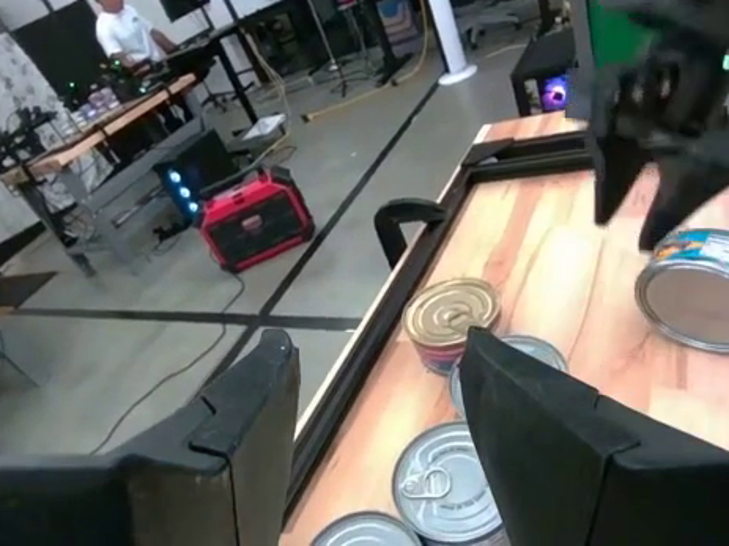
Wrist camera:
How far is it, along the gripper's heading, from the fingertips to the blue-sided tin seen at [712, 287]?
Around 20.7 cm to go.
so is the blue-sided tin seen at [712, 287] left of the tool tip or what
No.
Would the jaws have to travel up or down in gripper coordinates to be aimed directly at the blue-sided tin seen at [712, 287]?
Go down.
